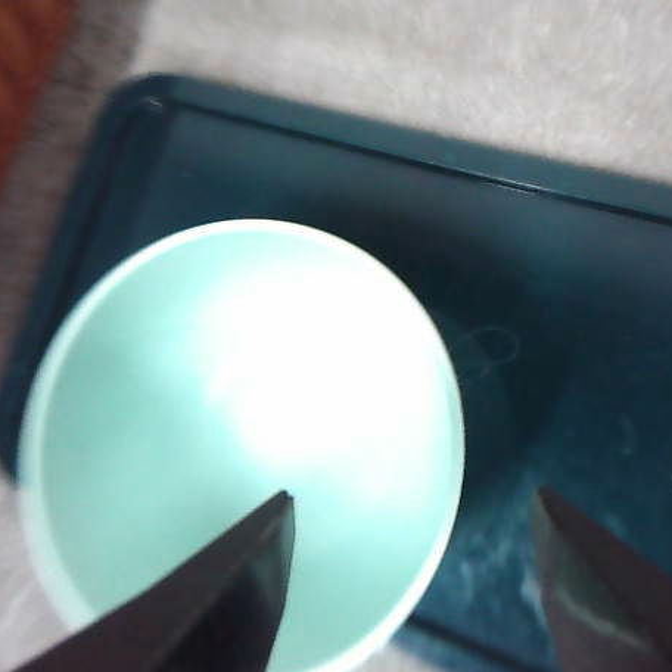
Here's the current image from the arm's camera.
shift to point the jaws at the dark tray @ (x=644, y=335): Right by 2.8 in, then up by 0.1 in
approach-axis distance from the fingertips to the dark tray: 3.6 in
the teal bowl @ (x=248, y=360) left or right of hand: Left
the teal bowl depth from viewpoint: 9.1 in
